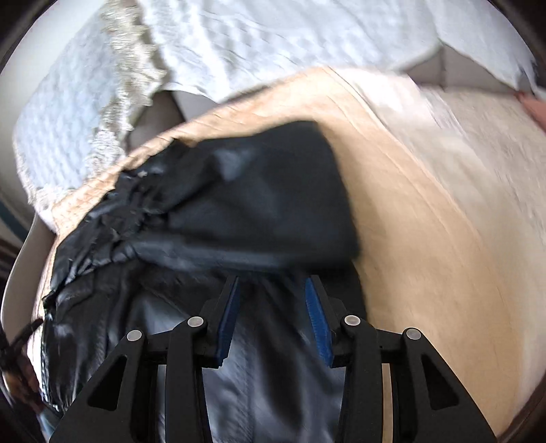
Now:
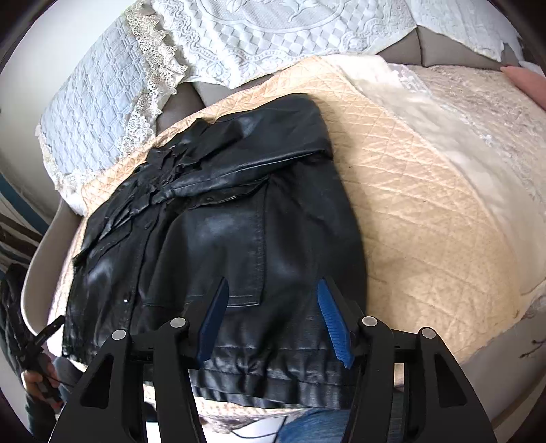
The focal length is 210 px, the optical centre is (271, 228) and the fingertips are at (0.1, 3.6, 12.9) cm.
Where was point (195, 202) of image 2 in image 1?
[162, 276]
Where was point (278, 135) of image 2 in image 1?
[275, 198]
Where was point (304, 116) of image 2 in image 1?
[313, 165]
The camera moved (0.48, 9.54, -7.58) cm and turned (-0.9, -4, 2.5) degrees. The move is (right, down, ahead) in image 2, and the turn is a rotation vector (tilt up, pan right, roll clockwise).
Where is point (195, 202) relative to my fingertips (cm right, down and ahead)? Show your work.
Same point in image 1: (162, 276)
Lens distortion: too large to triangulate
Depth: about 27.4 cm
Right of the camera: about -10.6 cm
Down from the camera: about -3.6 cm
From the fingertips = (right, down, depth) - fingertips = (-10.6, -3.6, 27.4) - (0.1, 3.6, 12.9) = (-10.7, -7.2, 14.5) cm
Would the fingertips close on that exact spot? no
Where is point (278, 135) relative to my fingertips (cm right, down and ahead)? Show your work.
Same point in image 1: (275, 198)
Lens distortion: too large to triangulate
Depth: about 27.4 cm
Right of the camera: about 0.9 cm
Down from the camera: about -13.0 cm
From the fingertips = (right, down, depth) - fingertips = (0.9, -13.0, 27.4) - (0.1, 3.6, 12.9) = (0.8, -16.6, 14.5) cm
Would the fingertips close on that exact spot? no
